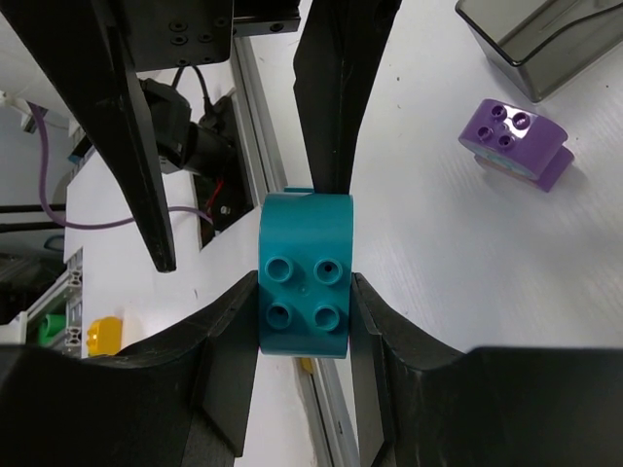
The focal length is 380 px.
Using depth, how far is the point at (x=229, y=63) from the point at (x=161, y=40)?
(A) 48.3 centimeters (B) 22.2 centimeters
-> (A)
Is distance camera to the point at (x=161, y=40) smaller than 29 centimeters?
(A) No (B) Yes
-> (B)
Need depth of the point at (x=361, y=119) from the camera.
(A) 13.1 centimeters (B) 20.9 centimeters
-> (A)
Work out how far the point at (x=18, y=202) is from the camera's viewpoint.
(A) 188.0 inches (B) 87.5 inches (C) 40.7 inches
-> (B)
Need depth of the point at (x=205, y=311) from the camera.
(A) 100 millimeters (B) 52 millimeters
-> (A)
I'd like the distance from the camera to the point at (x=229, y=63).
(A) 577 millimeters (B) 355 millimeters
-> (A)
